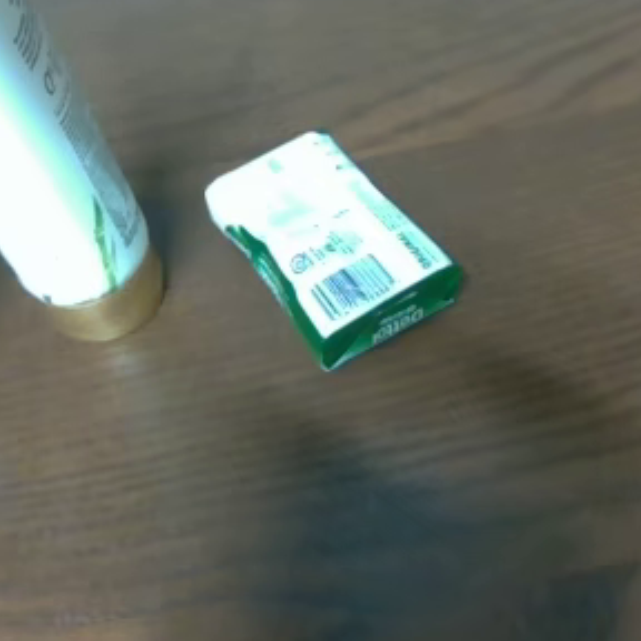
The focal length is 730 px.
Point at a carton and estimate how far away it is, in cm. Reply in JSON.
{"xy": [330, 252], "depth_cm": 24.3}
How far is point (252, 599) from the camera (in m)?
0.20
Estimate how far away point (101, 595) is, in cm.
20.8
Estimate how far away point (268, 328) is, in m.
0.26
